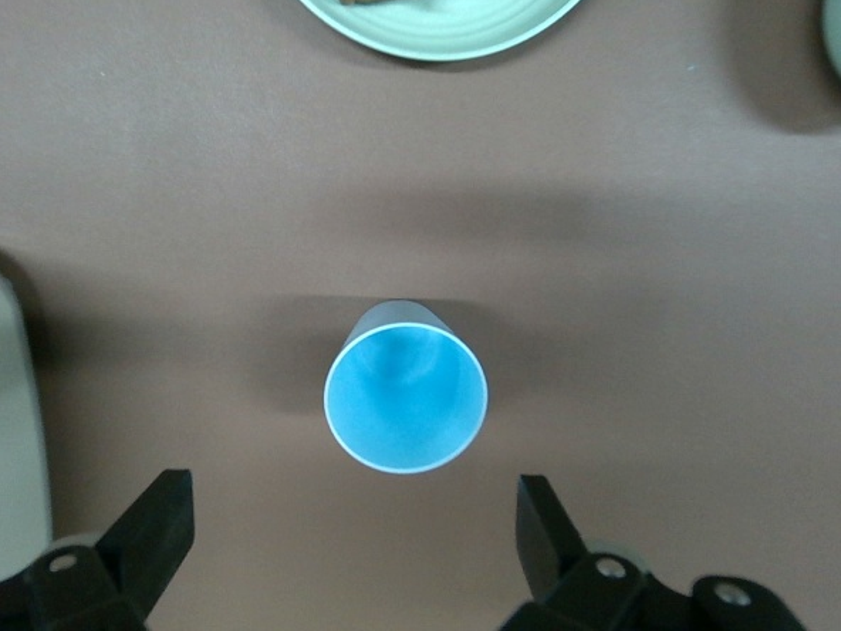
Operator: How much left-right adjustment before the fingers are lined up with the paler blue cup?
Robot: 2.0 cm to the right
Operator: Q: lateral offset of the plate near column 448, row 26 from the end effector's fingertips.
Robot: 4.0 cm to the right
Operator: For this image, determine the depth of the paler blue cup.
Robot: 34.2 cm
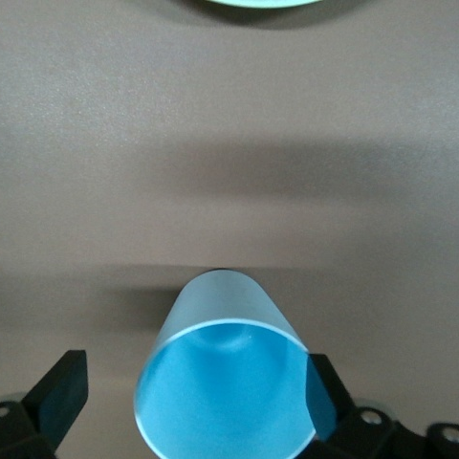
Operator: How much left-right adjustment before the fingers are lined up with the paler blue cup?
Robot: 1.0 cm to the right
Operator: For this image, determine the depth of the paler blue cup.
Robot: 19.9 cm
